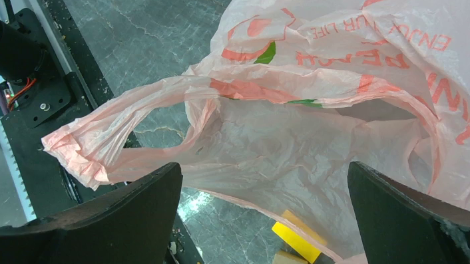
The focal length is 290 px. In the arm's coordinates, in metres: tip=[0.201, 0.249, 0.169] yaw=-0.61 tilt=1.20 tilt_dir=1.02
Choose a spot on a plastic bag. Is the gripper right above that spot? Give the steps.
Plastic bag: at (427, 43)
Going straight down, the gripper lands at: (289, 196)
Error right in the picture ≈ 0.085 m
Error up in the picture ≈ 0.057 m
Picture right, in the arm's axes = (cos(yaw), sin(yaw)) = (cos(-0.61), sin(-0.61)) = (0.820, -0.573)
Picture up, in the arm's axes = (-sin(yaw), cos(yaw)) = (0.573, 0.820)
Move = error right × picture right + error up × picture up = 0.085 × (0.820, -0.573) + 0.057 × (0.573, 0.820) = (0.102, -0.002) m
Goal = tip + move = (0.201, 0.249) + (0.102, -0.002) = (0.303, 0.247) m
Length of the move = √(0.102² + (-0.002)²) = 0.102 m
Lined up (within 0.02 m)? 0.102 ≥ 0.02, so no
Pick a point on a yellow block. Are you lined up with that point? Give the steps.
Yellow block: at (308, 251)
Going straight down, the gripper lands at: (289, 196)
Error right in the picture ≈ 0.016 m
Error up in the picture ≈ -0.051 m
Picture right, in the arm's axes = (cos(yaw), sin(yaw)) = (cos(-0.61), sin(-0.61)) = (0.820, -0.573)
Picture up, in the arm's axes = (-sin(yaw), cos(yaw)) = (0.573, 0.820)
Move = error right × picture right + error up × picture up = 0.016 × (0.820, -0.573) + (-0.051) × (0.573, 0.820) = (-0.016, -0.051) m
Goal = tip + move = (0.201, 0.249) + (-0.016, -0.051) = (0.185, 0.198) m
Length of the move = √((-0.016)² + (-0.051)²) = 0.053 m
Lined up (within 0.02 m)? 0.053 ≥ 0.02, so no
